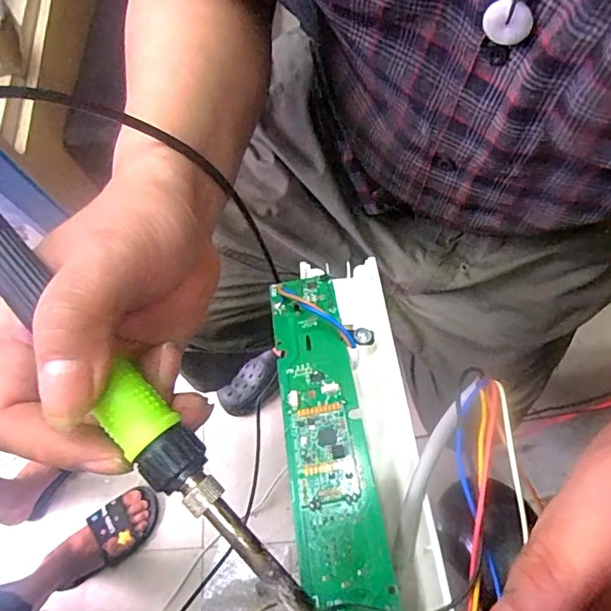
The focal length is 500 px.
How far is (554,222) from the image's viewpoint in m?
0.374

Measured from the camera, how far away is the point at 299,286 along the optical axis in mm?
270

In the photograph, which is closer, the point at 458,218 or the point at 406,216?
the point at 458,218

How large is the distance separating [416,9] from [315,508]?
11.02 inches

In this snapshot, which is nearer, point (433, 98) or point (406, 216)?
point (433, 98)

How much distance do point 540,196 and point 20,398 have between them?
1.118 feet

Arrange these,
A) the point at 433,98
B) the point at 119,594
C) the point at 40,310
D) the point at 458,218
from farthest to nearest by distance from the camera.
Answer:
1. the point at 119,594
2. the point at 458,218
3. the point at 433,98
4. the point at 40,310

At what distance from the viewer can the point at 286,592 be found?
162 millimetres

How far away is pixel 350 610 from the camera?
175 mm

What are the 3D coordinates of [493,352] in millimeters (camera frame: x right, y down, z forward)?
(211, 53, 557)

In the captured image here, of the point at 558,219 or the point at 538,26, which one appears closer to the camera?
the point at 538,26

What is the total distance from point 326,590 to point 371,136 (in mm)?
343

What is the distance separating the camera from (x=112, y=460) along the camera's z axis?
16.6 cm

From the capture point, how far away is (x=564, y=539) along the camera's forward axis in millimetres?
136

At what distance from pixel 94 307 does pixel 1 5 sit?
737 millimetres

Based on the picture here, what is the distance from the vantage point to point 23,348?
0.183 m

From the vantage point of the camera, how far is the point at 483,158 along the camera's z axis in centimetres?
34.4

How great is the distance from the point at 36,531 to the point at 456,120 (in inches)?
59.89

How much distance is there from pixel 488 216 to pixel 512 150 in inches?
3.48

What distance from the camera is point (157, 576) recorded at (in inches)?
40.06

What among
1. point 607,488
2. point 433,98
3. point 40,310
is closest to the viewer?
point 607,488

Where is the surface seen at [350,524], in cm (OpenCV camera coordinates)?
(1.7, 8.5, 19.3)

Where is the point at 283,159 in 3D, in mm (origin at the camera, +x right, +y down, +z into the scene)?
(-22, -146, 502)
